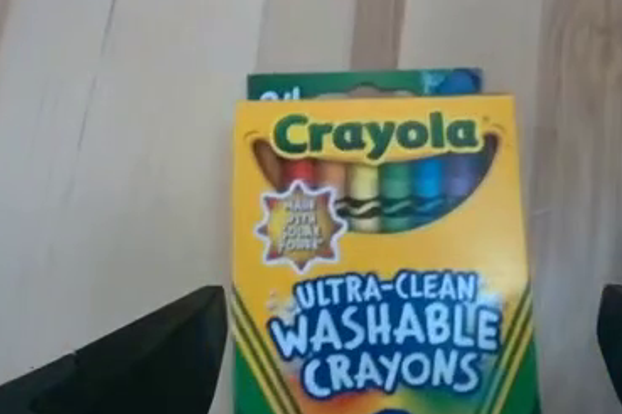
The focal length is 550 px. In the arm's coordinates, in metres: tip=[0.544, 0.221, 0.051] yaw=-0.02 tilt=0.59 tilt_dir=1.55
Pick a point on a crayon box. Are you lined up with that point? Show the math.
Crayon box: at (388, 406)
Going straight down, the gripper lands at: (415, 309)
Gap right in the picture ≈ -0.006 m
Gap up in the picture ≈ -0.019 m
Picture right, in the arm's axes = (cos(yaw), sin(yaw)) = (cos(-0.02), sin(-0.02)) = (1.000, -0.020)
Picture up, in the arm's axes = (-sin(yaw), cos(yaw)) = (0.020, 1.000)
Move = gap right × picture right + gap up × picture up = -0.006 × (1.000, -0.020) + (-0.019) × (0.020, 1.000) = (-0.006, -0.019) m
New position = tip + move = (0.544, 0.221) + (-0.006, -0.019) = (0.538, 0.202) m
Distance to move = √((-0.006)² + (-0.019)²) = 0.01992 m
Lined up (within 0.02 m)? 0.01992 < 0.02, so yes
